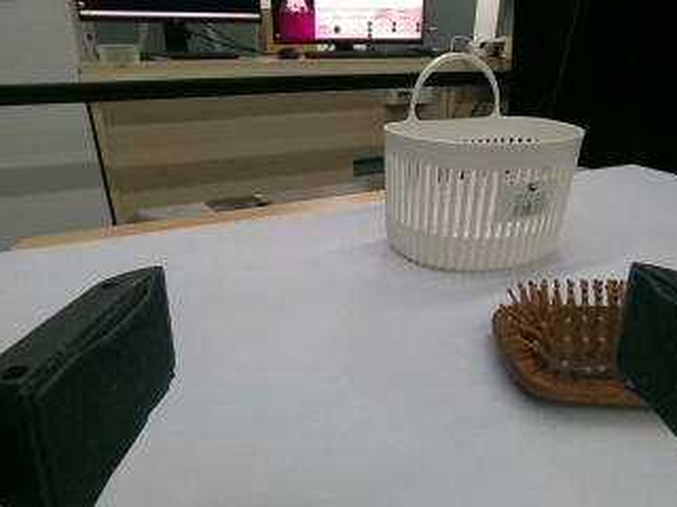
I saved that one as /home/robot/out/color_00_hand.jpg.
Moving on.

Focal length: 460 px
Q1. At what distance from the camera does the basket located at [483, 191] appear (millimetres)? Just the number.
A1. 319

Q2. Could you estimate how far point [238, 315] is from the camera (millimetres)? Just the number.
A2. 302

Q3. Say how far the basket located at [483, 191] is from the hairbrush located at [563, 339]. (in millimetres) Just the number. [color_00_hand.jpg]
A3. 127

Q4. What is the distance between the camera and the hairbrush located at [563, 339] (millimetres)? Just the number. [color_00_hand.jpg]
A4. 227

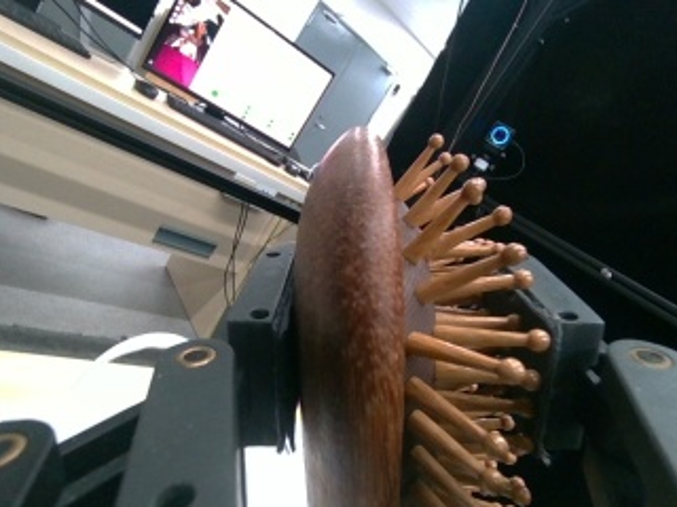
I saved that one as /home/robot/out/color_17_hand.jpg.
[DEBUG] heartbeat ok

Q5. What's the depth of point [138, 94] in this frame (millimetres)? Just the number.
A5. 1355

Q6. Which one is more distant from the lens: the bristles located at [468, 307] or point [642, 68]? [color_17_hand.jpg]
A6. point [642, 68]

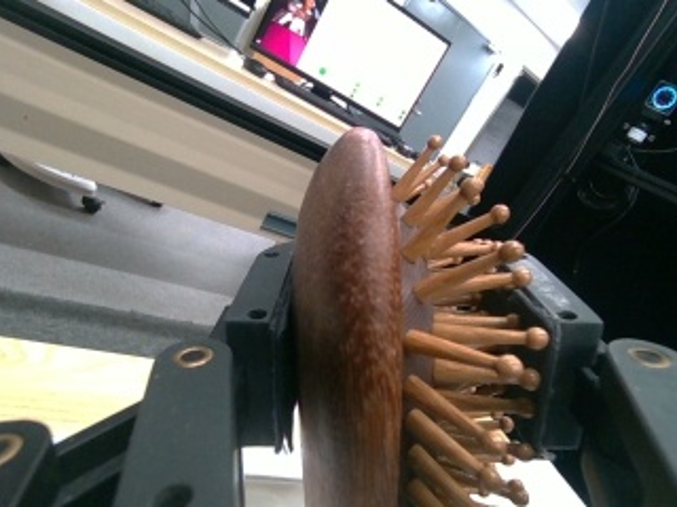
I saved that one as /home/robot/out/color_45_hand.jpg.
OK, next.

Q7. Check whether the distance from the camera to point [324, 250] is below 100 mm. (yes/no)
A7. Yes.

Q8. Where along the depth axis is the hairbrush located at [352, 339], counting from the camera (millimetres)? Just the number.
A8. 70

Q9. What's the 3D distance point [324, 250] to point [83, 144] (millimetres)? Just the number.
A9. 1260

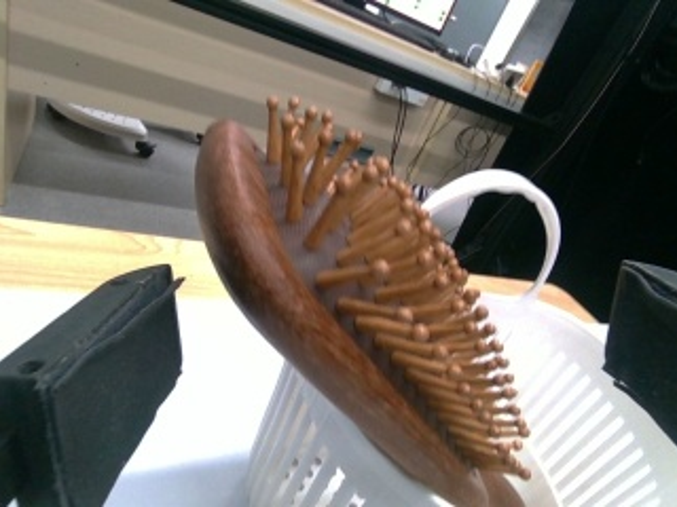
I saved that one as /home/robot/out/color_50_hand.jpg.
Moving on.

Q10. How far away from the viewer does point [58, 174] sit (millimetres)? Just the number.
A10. 1412

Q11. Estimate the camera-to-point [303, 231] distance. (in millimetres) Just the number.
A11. 84

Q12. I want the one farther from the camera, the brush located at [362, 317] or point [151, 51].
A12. point [151, 51]

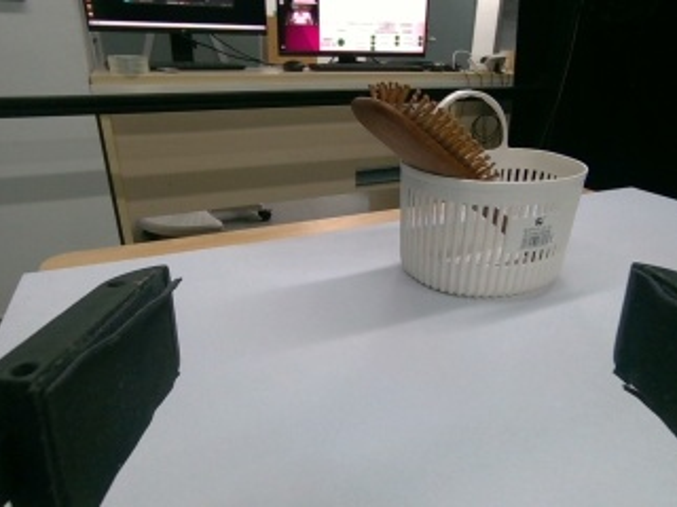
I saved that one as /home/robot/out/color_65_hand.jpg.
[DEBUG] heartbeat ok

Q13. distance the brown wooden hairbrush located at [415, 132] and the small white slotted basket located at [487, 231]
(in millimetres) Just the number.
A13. 97

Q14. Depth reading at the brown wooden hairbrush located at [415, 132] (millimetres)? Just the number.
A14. 313

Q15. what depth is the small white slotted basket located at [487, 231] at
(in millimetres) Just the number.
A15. 349

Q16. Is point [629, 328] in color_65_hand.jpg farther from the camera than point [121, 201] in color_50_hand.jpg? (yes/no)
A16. No.

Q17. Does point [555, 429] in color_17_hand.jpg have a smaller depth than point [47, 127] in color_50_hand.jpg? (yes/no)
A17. Yes.

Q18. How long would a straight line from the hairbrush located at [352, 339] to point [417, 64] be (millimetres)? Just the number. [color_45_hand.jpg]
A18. 1739

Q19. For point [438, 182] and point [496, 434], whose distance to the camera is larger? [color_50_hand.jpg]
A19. point [438, 182]

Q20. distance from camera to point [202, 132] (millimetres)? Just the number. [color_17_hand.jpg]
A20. 1446

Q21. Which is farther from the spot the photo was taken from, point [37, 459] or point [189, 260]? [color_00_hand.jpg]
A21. point [189, 260]

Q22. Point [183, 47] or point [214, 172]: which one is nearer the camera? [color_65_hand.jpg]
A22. point [214, 172]

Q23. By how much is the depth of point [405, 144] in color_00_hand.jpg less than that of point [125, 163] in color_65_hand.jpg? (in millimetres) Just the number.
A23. 1033

